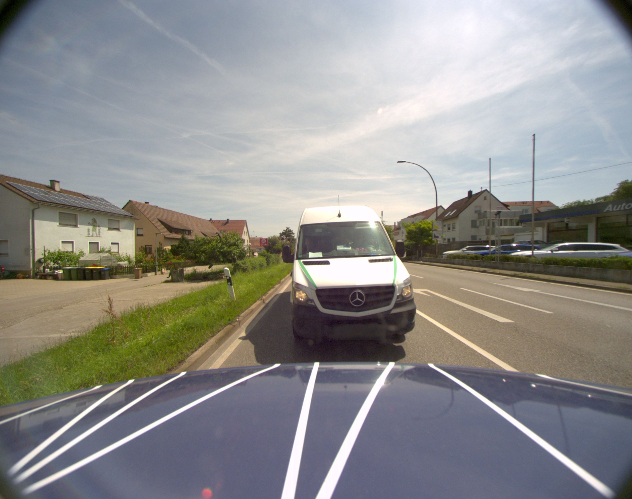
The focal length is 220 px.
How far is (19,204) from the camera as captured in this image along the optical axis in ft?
62.1

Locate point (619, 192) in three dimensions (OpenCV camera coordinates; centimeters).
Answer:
(4492, -888, 3298)

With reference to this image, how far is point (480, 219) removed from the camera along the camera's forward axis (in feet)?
130

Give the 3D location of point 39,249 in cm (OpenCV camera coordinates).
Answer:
(-2438, -18, 1946)

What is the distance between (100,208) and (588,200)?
7713 cm

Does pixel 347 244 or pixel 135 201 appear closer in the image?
pixel 347 244

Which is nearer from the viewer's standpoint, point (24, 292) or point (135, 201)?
point (24, 292)

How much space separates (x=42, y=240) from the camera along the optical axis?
64.7 ft

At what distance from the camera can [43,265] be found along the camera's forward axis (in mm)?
19781

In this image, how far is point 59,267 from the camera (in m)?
19.5

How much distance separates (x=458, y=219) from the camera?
135 feet

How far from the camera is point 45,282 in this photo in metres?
17.9

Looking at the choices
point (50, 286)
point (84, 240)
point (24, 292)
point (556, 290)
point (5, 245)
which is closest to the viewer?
point (556, 290)

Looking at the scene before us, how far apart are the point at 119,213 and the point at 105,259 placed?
890 centimetres

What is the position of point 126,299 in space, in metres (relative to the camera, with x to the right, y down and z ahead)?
(-9.31, 2.32, 10.85)

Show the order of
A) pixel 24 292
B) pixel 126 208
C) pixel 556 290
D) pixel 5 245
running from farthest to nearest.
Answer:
1. pixel 126 208
2. pixel 5 245
3. pixel 24 292
4. pixel 556 290

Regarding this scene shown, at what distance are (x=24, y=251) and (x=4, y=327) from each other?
19.5 m

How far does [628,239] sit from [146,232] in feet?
196

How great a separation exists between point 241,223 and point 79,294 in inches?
2412

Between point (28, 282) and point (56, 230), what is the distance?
5.56 meters

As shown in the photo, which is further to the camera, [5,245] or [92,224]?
[92,224]

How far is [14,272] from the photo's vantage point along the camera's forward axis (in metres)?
19.1

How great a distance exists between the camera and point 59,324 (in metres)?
7.11
